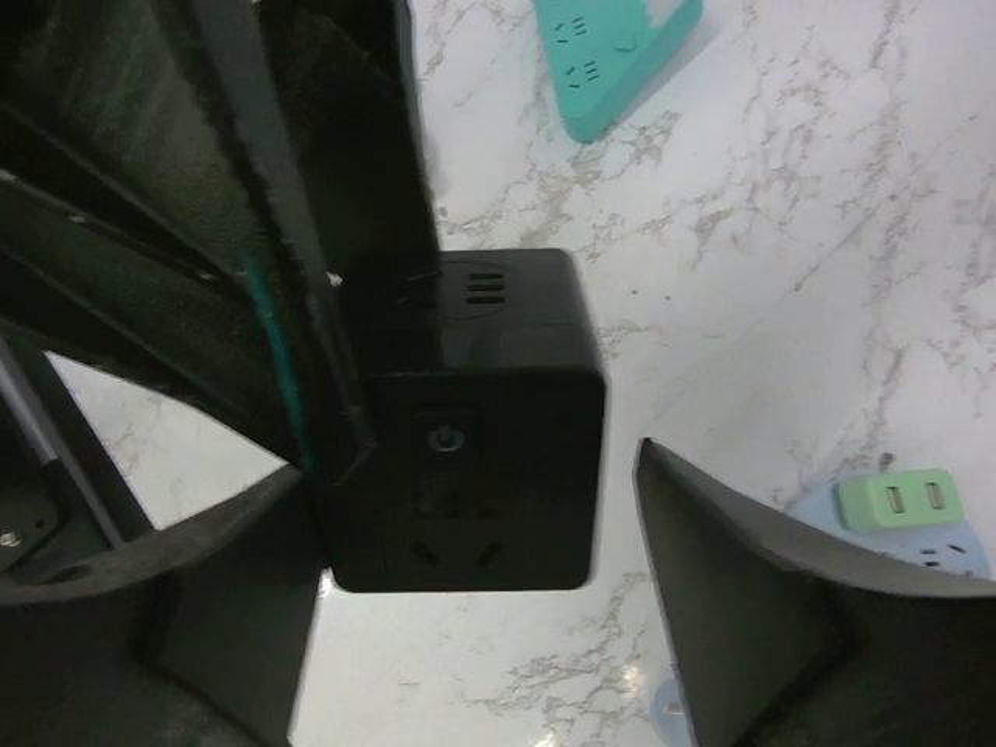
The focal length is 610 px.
the teal triangular power strip axial distance ahead of gripper: 38 centimeters
the black cube socket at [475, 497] distance (gripper tips): 3 centimeters
the teal triangular power strip sideways correction: 8 centimeters to the right
